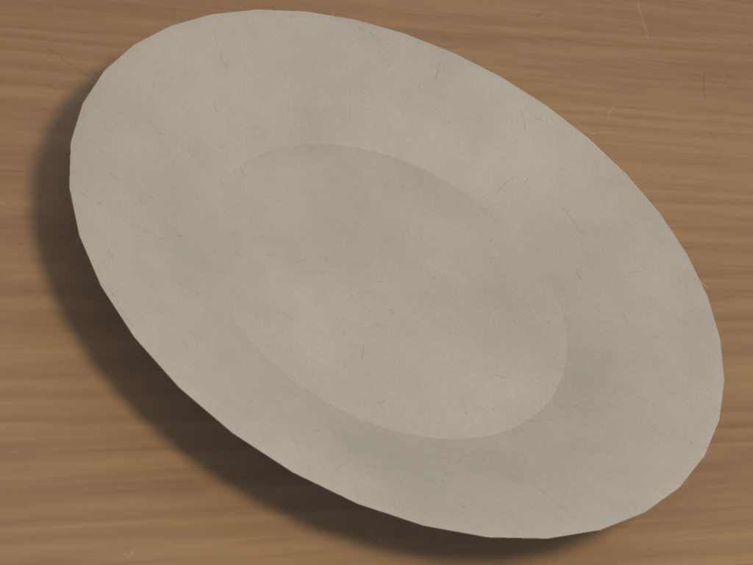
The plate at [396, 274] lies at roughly forty-nine centimetres from the camera.
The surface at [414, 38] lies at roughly fifty-four centimetres from the camera.
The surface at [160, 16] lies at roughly fifty-three centimetres from the camera.
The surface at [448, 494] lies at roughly forty-three centimetres from the camera.
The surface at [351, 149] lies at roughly fifty-two centimetres from the camera.
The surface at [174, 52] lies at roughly fifty centimetres from the camera.
